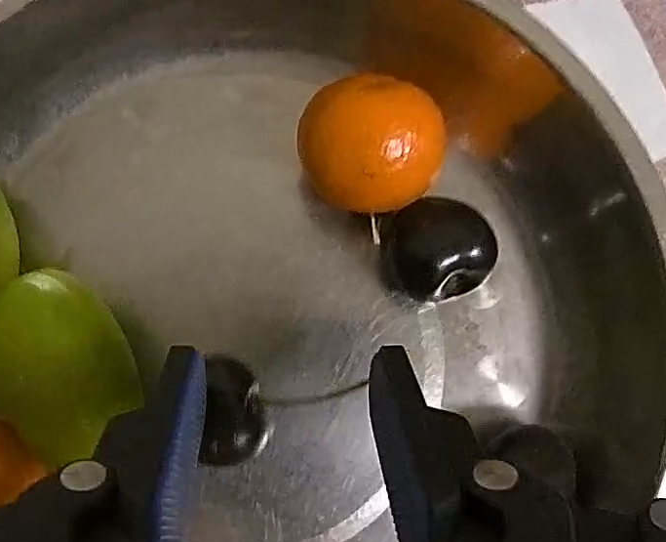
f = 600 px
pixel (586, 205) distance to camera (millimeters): 149
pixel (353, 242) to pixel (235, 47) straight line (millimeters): 67
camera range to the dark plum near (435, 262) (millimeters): 144
